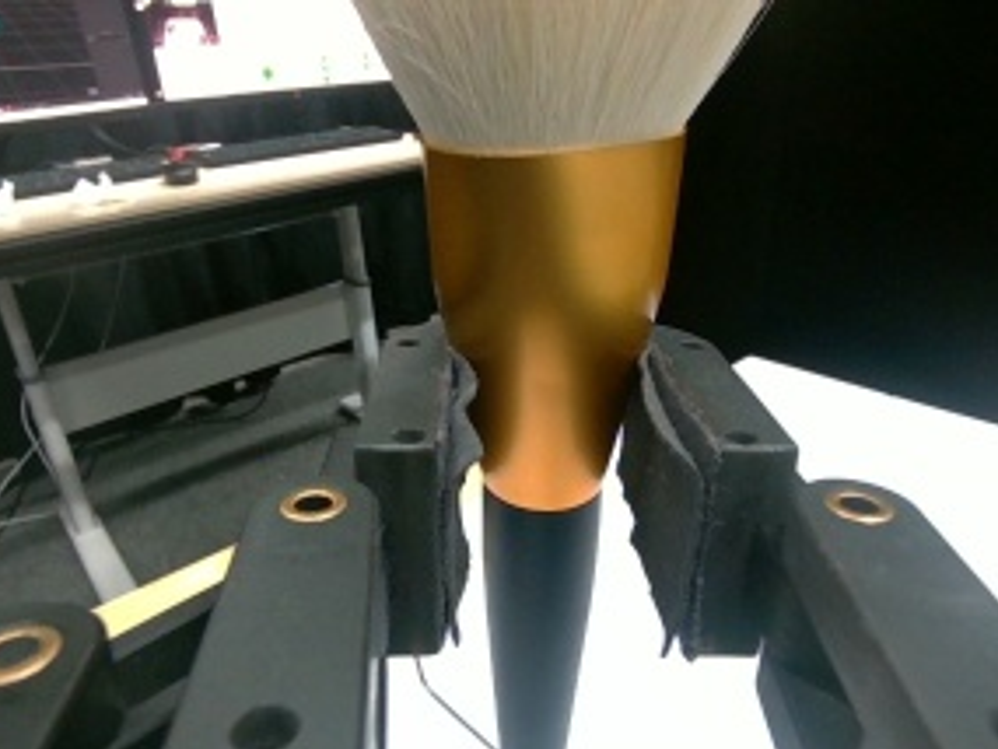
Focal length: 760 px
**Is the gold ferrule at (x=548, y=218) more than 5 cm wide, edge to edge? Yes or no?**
No.

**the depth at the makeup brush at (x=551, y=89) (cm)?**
7.9 cm.

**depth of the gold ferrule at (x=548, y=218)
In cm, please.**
8.7 cm.

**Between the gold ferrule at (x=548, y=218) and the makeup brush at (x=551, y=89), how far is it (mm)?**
14 mm.

